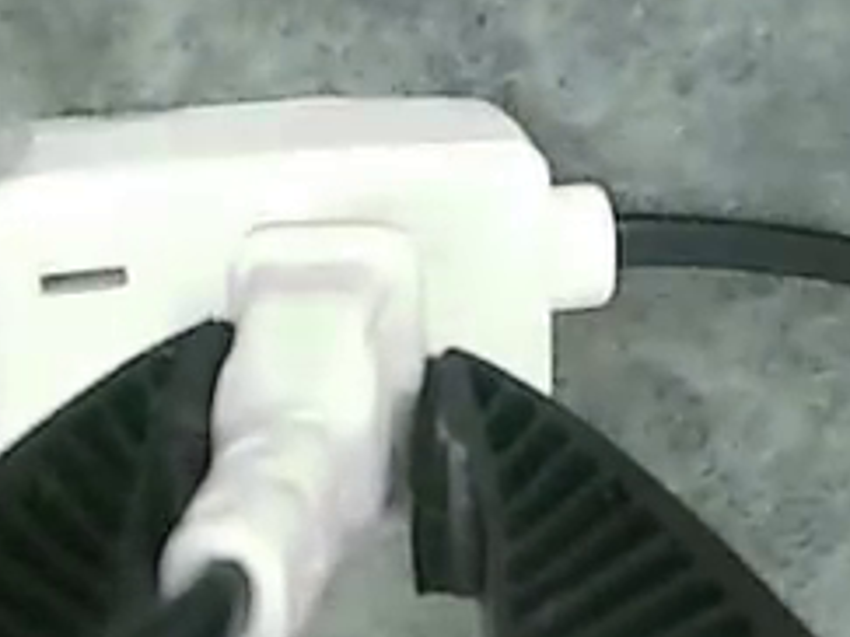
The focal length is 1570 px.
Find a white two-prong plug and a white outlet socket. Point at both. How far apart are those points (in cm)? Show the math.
White two-prong plug: pixel (309, 425), depth ≈ 10.8 cm
White outlet socket: pixel (250, 225), depth ≈ 12.7 cm
Difference across the image ≈ 1.4 cm
Depth difference = 12.7 - 10.8 = 1.9 cm
Total distance = sqrt(difference across the image^2 + depth difference^2) = sqrt(1.4^2 + 1.9^2) = 2.4 cm
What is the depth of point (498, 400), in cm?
11.9
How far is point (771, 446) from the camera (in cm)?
16.3
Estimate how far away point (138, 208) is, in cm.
12.5
